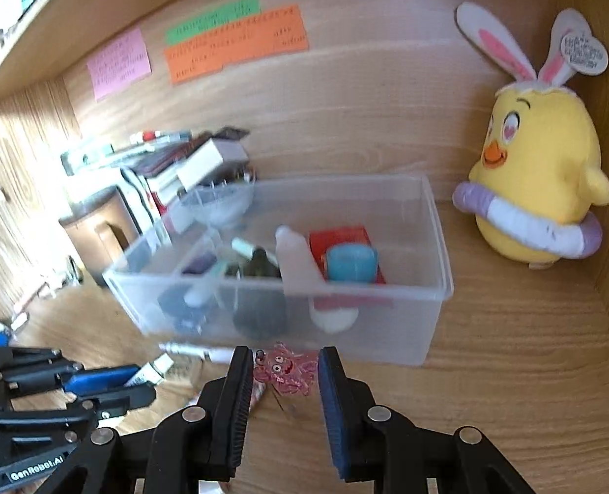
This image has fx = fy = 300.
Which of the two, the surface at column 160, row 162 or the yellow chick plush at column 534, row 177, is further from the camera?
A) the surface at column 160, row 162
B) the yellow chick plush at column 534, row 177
A
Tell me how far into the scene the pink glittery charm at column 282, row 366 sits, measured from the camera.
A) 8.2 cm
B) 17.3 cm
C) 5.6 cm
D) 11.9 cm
D
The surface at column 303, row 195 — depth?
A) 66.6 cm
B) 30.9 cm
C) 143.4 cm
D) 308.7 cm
B
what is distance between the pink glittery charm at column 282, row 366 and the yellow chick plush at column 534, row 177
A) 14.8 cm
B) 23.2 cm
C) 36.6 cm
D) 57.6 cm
B
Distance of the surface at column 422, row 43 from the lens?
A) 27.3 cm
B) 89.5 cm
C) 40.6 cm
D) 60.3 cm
A
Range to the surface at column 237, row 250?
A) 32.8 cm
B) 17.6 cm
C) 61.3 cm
A
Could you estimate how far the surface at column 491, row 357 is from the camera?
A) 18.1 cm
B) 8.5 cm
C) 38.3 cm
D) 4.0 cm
A
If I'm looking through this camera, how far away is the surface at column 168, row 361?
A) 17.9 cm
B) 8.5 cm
A
